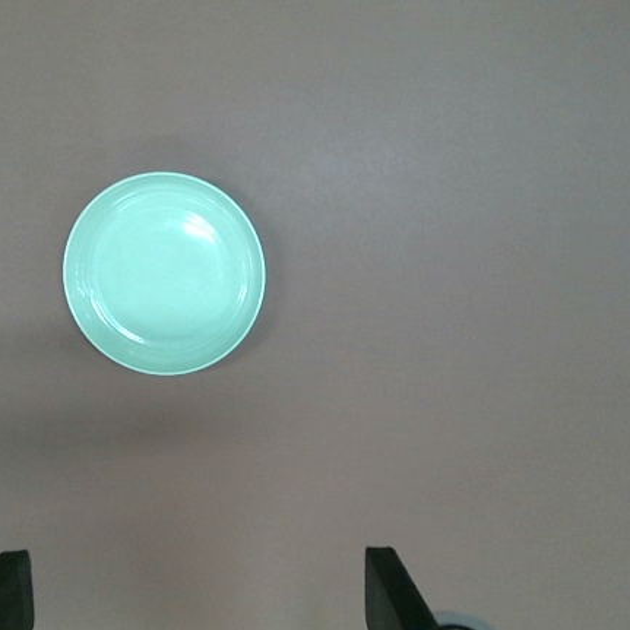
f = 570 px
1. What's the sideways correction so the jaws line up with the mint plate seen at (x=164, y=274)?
About 5.8 centimeters left, I think.
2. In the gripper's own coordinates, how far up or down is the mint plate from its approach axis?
That's 9.2 centimeters up, gripper frame.
